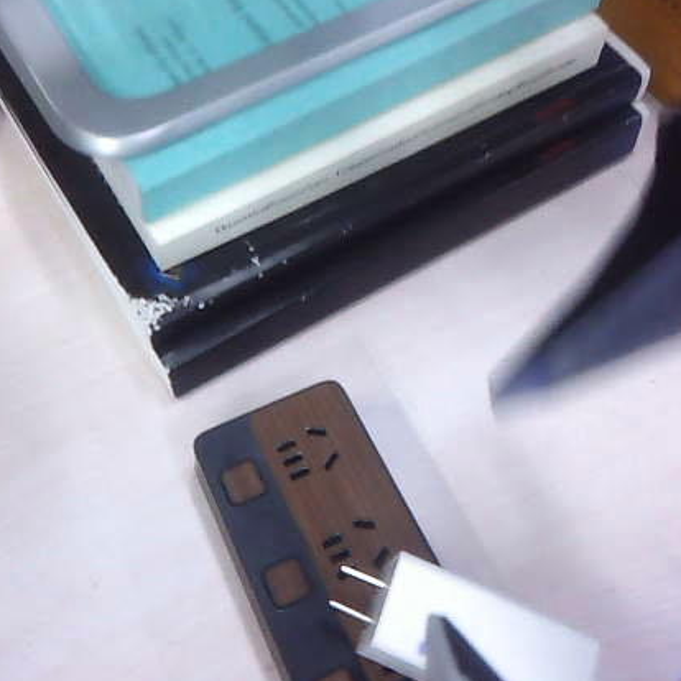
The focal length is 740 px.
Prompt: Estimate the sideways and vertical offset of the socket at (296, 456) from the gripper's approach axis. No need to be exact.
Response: right 2 cm, then down 12 cm

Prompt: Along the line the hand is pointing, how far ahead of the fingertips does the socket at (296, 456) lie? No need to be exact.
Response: approximately 18 cm

